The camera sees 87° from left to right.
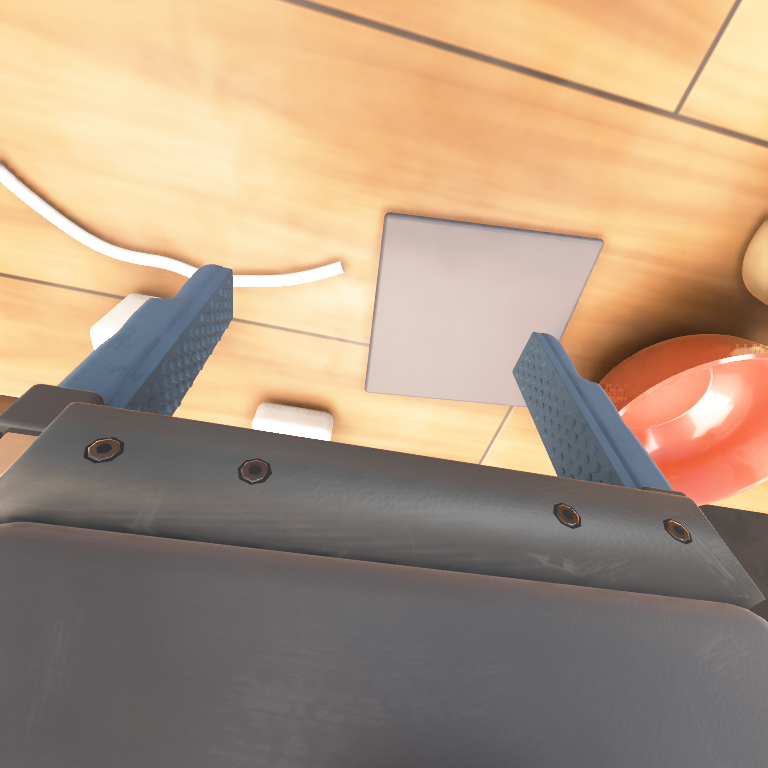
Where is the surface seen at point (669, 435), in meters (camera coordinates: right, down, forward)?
(0.191, 0.034, 0.267)

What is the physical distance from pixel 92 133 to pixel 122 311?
3.02 inches

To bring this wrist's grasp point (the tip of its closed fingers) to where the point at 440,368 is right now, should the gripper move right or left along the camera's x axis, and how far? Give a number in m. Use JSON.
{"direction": "right", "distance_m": 0.034}

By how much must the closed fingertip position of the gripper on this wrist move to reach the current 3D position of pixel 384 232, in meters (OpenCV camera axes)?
(0.000, -0.051, 0.043)

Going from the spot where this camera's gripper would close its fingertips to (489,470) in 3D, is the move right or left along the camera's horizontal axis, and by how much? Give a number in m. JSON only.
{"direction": "right", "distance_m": 0.018}

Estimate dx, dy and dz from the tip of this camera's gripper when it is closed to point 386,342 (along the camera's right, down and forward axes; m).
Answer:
(0.001, -0.001, 0.080)

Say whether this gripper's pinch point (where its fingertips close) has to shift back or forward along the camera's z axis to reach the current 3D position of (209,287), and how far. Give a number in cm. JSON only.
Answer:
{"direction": "back", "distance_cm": 2.7}

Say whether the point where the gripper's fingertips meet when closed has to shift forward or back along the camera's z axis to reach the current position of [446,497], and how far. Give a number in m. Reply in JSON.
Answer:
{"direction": "back", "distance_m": 0.088}

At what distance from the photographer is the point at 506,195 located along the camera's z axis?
18.8 centimetres

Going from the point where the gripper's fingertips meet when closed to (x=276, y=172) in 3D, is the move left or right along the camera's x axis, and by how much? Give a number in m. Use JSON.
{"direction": "left", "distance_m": 0.049}

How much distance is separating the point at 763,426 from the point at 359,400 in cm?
24.1

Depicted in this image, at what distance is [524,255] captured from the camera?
0.656 ft

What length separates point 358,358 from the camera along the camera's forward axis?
244 mm

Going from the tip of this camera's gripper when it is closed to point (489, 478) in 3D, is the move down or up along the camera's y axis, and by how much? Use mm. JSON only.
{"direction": "down", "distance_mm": 39}

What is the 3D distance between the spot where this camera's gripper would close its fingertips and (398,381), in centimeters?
10.0

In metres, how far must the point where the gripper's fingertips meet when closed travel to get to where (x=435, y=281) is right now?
0.07

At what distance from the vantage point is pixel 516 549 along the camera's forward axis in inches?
2.30

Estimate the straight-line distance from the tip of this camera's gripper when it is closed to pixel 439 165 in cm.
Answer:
8.5

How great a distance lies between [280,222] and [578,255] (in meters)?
0.15

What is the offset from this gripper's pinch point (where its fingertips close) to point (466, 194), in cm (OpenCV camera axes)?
(3.8, -6.6, 3.6)
